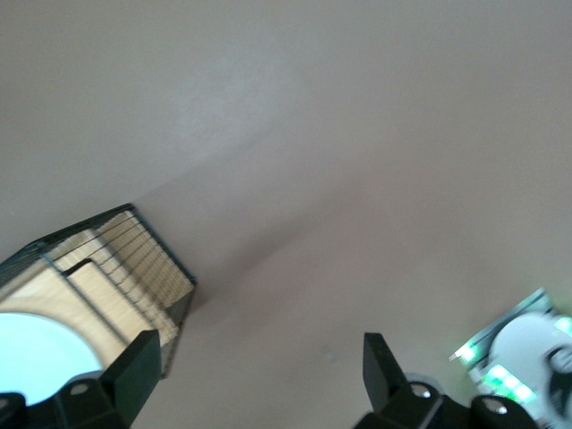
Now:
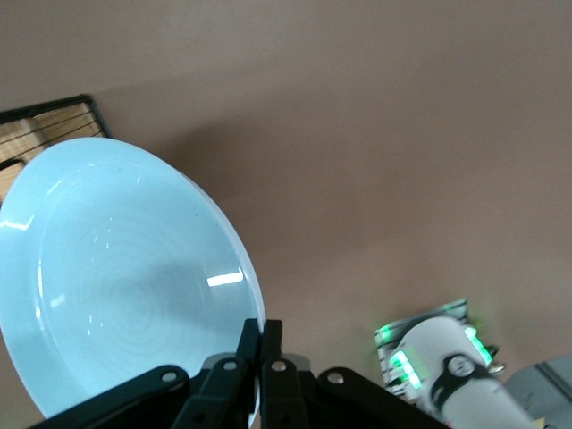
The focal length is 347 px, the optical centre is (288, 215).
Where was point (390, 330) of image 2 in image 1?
[475, 345]
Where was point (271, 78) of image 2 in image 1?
[275, 140]
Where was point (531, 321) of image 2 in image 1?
out of view
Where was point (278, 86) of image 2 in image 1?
[283, 144]
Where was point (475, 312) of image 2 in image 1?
[560, 299]
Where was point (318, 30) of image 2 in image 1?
[302, 89]
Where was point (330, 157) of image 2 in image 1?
[349, 191]
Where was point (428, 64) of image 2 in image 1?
[407, 83]
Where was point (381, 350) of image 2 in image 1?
[475, 371]
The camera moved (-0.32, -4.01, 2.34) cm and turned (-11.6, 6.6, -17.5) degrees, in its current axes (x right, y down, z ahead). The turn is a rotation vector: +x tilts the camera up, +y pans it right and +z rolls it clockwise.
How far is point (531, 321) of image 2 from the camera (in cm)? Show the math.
Same point in image 1: out of view, so can't triangulate
Depth ≈ 75.6 cm
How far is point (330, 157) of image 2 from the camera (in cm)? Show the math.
Same point in image 1: (349, 191)
Lens distortion: small
Corrected for the turn = (349, 191) rotated by (11.6, -6.6, 17.5) degrees = (325, 134)
Parallax in y = 134 - 157 = -23 px
Pixels from centre = 134 - 215 = -81 px
Depth = (focal length * move down - pixels from centre * move ahead) / parallax = (347 * (-4.01) - (-81) * 2.34) / (-23) = (-1391.47 - (-189.54)) / (-23) = -1201.93 / (-23) = 52.3 cm
